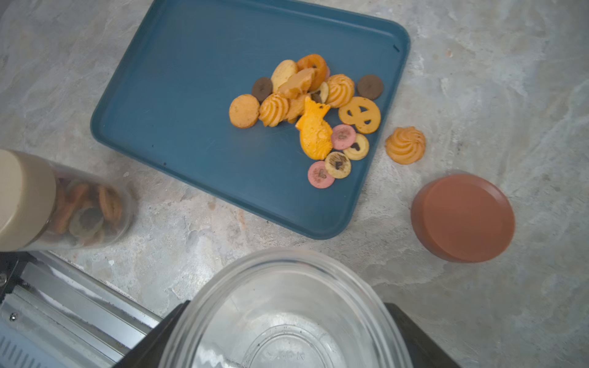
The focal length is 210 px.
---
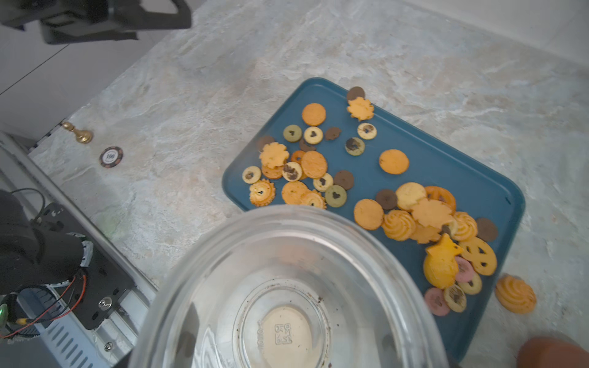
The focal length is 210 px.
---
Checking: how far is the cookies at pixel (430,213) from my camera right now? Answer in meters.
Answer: Looks like 0.265 metres.
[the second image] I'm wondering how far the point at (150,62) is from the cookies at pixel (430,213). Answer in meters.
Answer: I'd say 0.588 metres.
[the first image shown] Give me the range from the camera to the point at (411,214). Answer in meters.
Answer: 0.223 metres or so.
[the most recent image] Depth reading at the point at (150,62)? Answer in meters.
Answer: That's 0.445 metres.
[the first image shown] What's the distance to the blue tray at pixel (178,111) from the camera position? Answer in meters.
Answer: The depth is 0.288 metres.
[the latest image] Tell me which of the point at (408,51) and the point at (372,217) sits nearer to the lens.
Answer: The point at (372,217) is closer to the camera.
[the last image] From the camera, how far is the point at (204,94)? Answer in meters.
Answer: About 0.405 metres from the camera.
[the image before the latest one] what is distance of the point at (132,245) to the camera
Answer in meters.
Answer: About 0.268 metres.
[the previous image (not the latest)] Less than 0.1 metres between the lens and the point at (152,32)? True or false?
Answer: false
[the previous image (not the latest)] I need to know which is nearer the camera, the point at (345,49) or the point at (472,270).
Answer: The point at (472,270), it seems.
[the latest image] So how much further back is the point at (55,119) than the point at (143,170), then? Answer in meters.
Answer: Roughly 0.085 metres.
